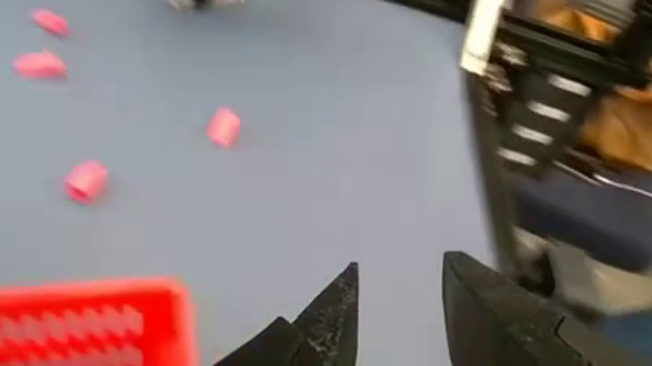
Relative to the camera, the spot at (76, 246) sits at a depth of 27 centimetres.
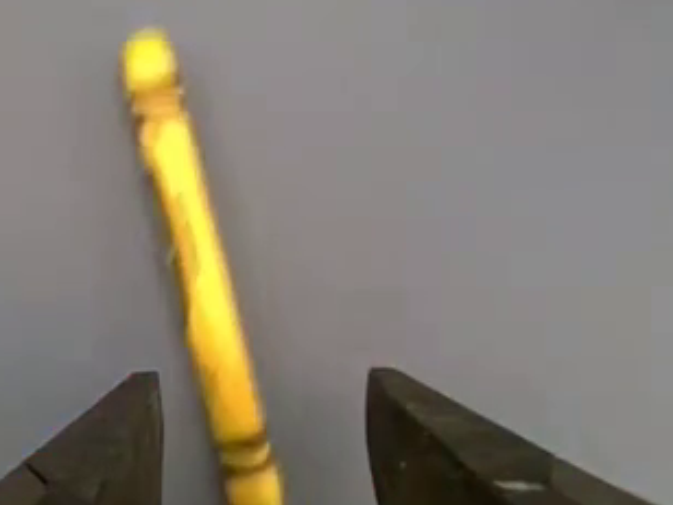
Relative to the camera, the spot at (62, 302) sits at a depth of 12 centimetres.
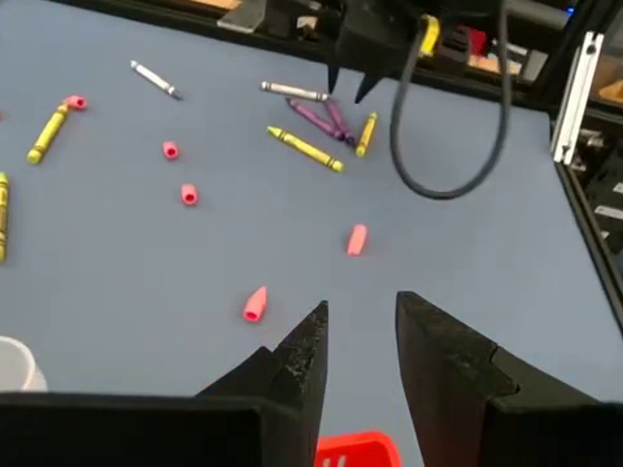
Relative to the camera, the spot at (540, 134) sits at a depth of 52 centimetres.
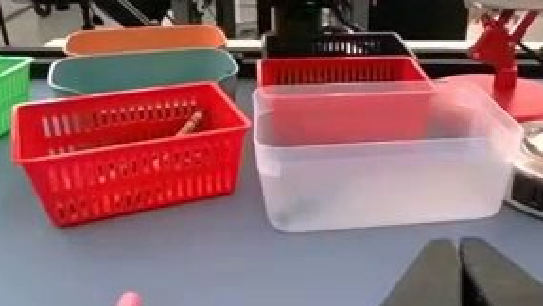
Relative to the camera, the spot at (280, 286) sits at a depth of 38 centimetres.
